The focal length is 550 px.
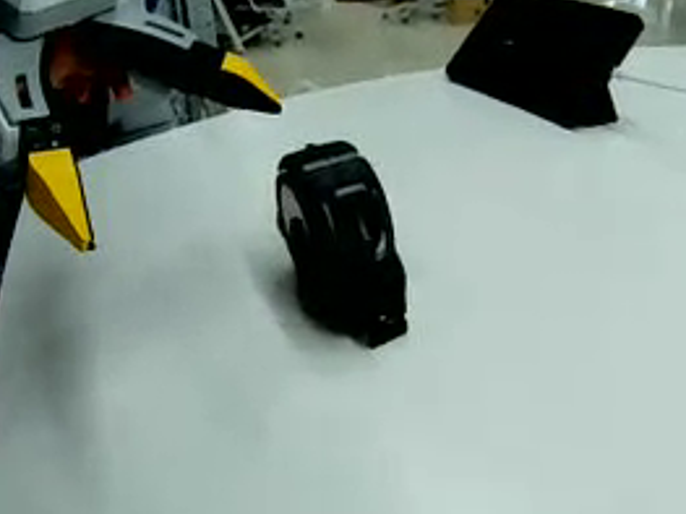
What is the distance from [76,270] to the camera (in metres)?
0.395

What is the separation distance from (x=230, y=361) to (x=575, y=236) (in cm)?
23.4

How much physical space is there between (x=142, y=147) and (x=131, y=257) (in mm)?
234

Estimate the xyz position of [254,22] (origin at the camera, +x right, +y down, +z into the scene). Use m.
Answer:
(-0.799, -2.002, 4.409)

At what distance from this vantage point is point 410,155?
1.561 ft

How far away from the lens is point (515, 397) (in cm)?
24.5

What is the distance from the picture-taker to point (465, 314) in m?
0.298

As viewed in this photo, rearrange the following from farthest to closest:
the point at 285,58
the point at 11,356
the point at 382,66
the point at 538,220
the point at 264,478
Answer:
1. the point at 285,58
2. the point at 382,66
3. the point at 538,220
4. the point at 11,356
5. the point at 264,478

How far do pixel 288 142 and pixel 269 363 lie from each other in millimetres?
303

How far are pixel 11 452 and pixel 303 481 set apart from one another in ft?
0.546

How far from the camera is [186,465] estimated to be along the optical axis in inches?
9.28

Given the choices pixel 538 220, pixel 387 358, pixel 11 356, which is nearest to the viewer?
pixel 387 358

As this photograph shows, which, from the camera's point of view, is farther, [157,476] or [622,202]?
[622,202]

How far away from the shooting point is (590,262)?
32.3 cm

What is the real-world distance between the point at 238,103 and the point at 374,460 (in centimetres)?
20.0

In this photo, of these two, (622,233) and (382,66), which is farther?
(382,66)

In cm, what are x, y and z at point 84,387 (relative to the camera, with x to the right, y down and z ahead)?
(-15.0, 7.2, 28.7)

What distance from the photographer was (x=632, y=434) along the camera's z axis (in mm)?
216

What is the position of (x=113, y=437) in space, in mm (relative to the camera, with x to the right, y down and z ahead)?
(-119, 89, 254)

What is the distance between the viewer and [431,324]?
29.5 centimetres

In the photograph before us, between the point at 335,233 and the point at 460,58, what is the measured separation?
48.0 centimetres

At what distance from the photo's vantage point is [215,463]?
0.236 meters
